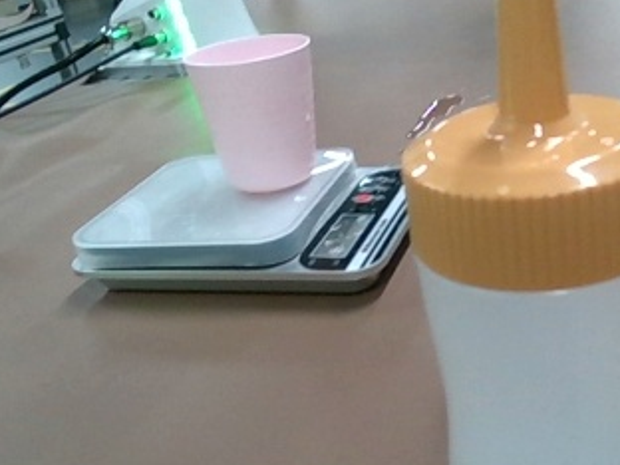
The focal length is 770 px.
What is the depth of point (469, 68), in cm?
81.5
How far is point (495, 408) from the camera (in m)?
0.147
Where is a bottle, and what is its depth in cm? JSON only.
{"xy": [543, 189], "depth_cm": 12.5}
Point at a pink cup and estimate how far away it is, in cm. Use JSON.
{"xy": [251, 80], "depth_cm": 42.8}
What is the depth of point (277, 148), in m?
0.456
